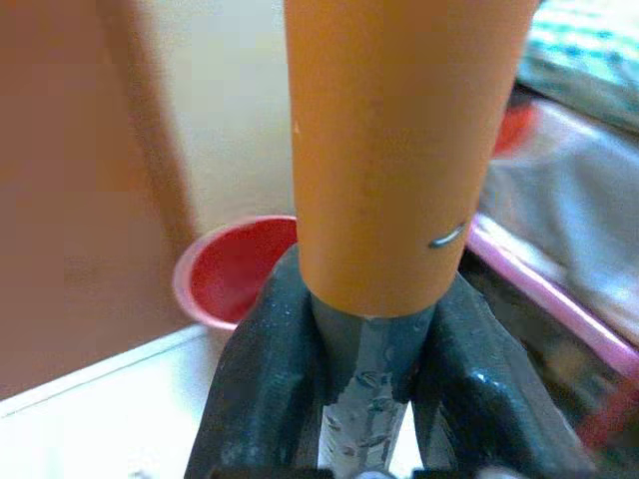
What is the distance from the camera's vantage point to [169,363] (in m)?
0.90

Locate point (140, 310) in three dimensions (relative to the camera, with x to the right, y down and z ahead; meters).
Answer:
(-0.385, 0.150, 0.854)

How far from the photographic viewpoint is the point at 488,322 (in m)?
0.07

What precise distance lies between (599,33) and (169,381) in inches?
37.92

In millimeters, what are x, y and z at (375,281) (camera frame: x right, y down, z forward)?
(7, 6, 57)

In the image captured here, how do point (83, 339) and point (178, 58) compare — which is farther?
point (83, 339)

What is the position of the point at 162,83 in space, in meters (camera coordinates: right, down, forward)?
(-0.237, -0.232, 0.597)

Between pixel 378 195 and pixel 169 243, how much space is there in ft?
2.60

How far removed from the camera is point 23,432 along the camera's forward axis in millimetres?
801

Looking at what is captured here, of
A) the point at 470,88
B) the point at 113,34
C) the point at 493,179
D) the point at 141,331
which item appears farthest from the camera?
the point at 141,331

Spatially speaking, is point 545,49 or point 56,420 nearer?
point 545,49

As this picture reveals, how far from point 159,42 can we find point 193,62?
2.10 inches

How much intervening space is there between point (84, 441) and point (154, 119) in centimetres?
63.6

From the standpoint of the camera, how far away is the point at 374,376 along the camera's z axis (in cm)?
6.9

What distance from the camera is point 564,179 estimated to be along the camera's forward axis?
60.3 centimetres

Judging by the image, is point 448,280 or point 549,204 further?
point 549,204

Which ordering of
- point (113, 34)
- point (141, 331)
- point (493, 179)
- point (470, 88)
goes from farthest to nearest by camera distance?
point (141, 331)
point (493, 179)
point (113, 34)
point (470, 88)

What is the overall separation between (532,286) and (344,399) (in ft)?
2.28

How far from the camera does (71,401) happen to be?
0.84 m

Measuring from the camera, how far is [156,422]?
0.81 metres

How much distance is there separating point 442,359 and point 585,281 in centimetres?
67.0

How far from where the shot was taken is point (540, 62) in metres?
0.59

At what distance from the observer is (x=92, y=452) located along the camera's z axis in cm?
77.2
